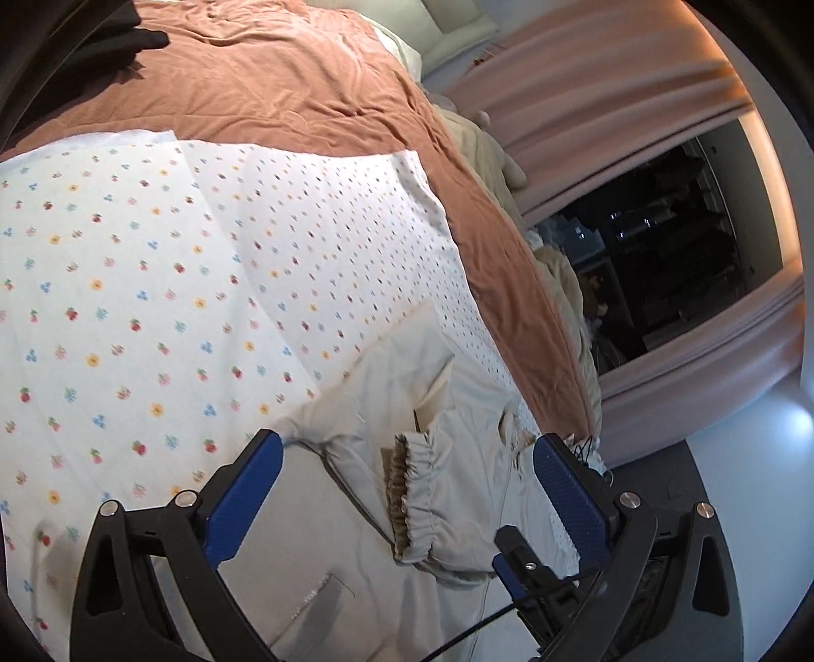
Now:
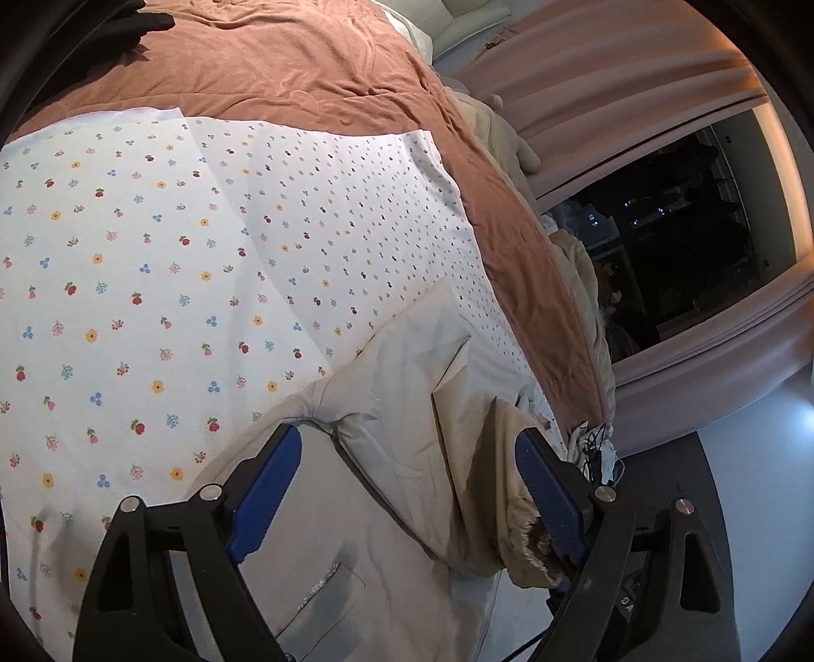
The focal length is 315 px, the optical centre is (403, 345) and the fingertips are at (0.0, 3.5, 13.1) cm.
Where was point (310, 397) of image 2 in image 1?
[300, 420]
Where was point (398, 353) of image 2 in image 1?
[384, 374]
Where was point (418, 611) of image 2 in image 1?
[406, 618]
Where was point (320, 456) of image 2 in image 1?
[310, 475]
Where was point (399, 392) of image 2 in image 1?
[384, 413]
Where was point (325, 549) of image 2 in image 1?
[315, 561]
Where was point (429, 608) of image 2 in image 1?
[416, 616]
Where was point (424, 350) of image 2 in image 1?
[409, 370]
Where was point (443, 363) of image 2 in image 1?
[427, 381]
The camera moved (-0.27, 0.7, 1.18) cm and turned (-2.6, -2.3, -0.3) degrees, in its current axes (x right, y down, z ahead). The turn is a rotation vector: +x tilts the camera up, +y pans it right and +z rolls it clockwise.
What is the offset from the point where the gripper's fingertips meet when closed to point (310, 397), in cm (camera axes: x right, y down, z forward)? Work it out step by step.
Same point in image 1: (300, 420)
Lens distortion: small
Corrected for the turn = (300, 420) rotated by (2.6, 2.3, 0.3) degrees = (314, 404)
Disparity in y = 404 - 397 = 7 px, too small to triangulate
Depth: about 18.5 cm
Right of the camera: about -5.7 cm
Down from the camera: about 3.2 cm
From the fingertips = (right, down, depth) - fingertips = (-5.7, 3.2, 18.5) - (0.0, 3.5, 13.1) = (-5.7, -0.3, 5.4) cm
Between the fingers? no
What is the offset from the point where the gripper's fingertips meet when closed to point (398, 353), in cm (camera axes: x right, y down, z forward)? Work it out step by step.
Same point in image 1: (384, 374)
Lens distortion: small
Corrected for the turn = (384, 374) rotated by (2.6, 2.3, 0.3) degrees = (397, 360)
Disparity in y = 360 - 353 = 7 px, too small to triangulate
Depth: about 28.4 cm
Right of the camera = (x - centre x) * depth / focal length = (398 - 403) * 28.4 / 315 = -0.5 cm
Down from the camera = (y - centre y) * depth / focal length = (353 - 345) * 28.4 / 315 = 0.7 cm
From the fingertips = (right, down, depth) - fingertips = (-0.5, 0.7, 28.4) - (0.0, 3.5, 13.1) = (-0.5, -2.8, 15.3) cm
Between the fingers? no
